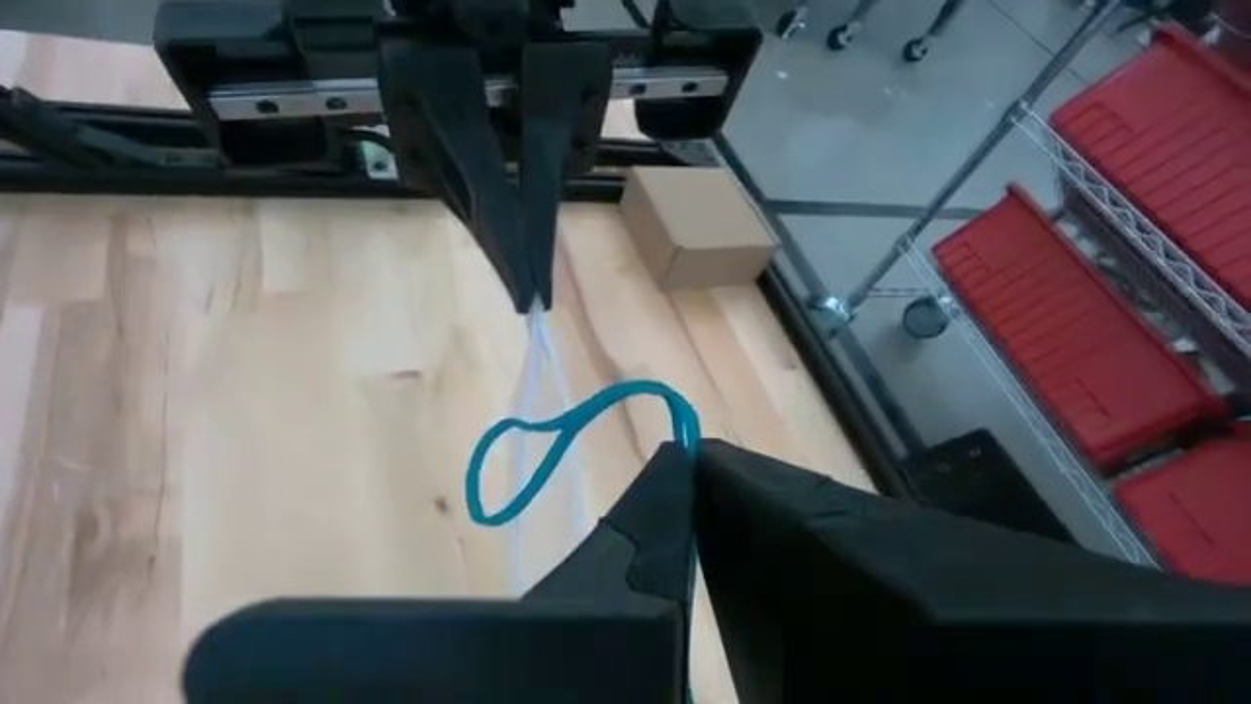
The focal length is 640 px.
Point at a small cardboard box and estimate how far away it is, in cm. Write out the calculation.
Pixel: (706, 245)
Edges: (628, 227), (765, 227)
Size in the image = 765 − 628 = 137 px
Physical size ≈ 12.3 cm
Depth = focal length × physical size ÷ size in the image = 640 × 12.3 ÷ 137 = 57.5 cm
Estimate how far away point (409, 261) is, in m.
0.483
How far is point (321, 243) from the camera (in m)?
0.466
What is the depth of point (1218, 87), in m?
0.995
